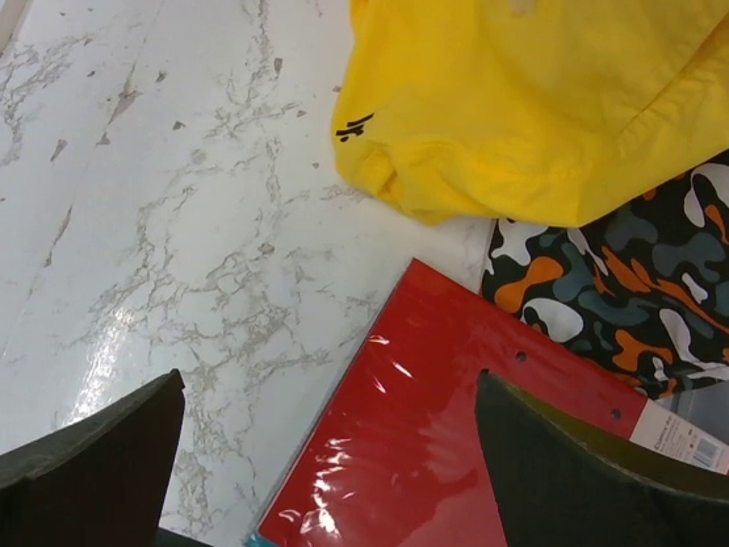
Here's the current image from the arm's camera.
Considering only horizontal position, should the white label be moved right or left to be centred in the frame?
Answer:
Left.
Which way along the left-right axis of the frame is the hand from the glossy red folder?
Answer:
Left.
